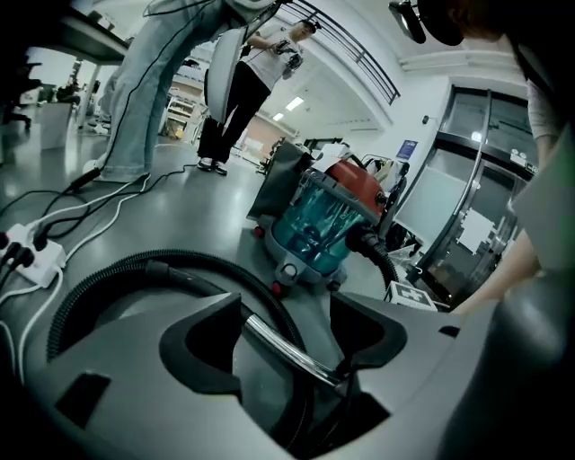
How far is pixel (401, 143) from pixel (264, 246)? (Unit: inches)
Around 129.7 in
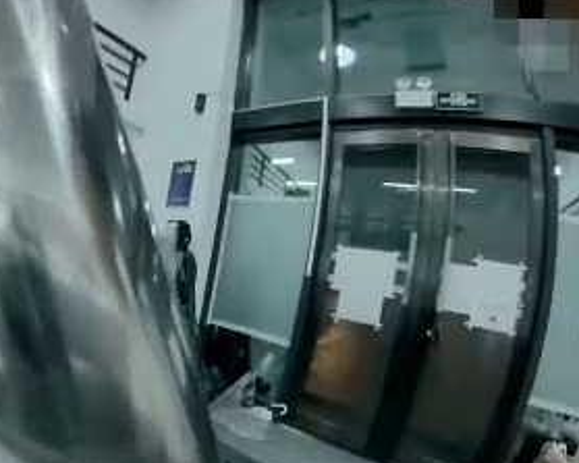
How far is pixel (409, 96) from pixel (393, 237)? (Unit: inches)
Around 42.9 in
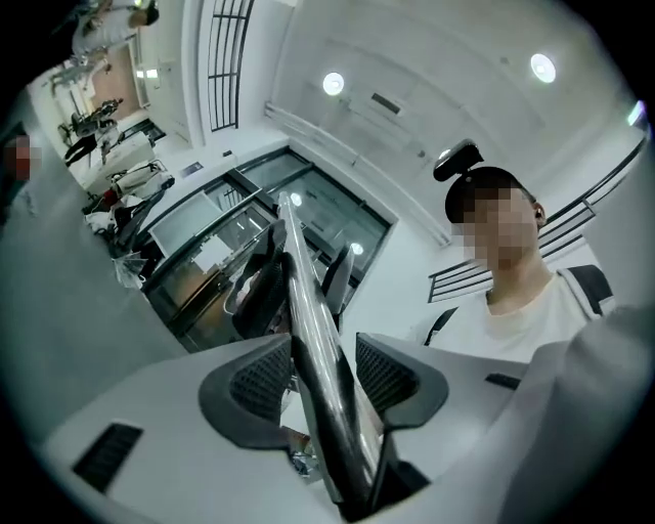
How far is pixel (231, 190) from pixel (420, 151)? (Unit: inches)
Around 167.5 in
